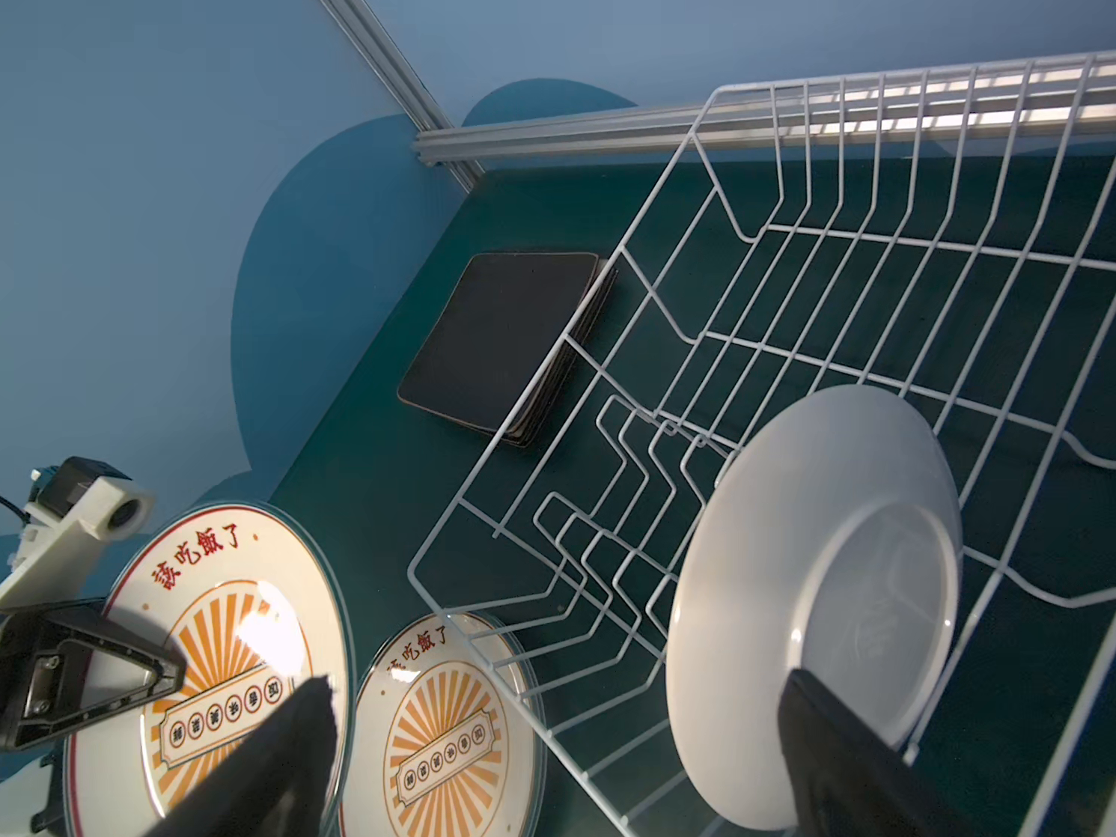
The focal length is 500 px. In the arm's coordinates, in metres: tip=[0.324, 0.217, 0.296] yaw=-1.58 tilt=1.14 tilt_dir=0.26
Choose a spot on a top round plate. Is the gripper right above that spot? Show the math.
Top round plate: at (229, 591)
Where the gripper would land: (710, 737)
Offset right in the image ≈ -0.235 m
Offset up in the image ≈ 0.069 m
Image right, in the arm's axes = (cos(yaw), sin(yaw)) = (cos(-1.58), sin(-1.58)) = (-0.009, -1.000)
Image up, in the arm's axes = (-sin(yaw), cos(yaw)) = (1.000, -0.009)
Move = offset right × image right + offset up × image up = -0.235 × (-0.009, -1.000) + 0.069 × (1.000, -0.009) = (0.071, 0.234) m
Goal = tip + move = (0.324, 0.217) + (0.071, 0.234) = (0.395, 0.451) m
Length of the move = √(0.071² + 0.234²) = 0.245 m
Lined up (within 0.02 m)? 0.245 ≥ 0.02, so no
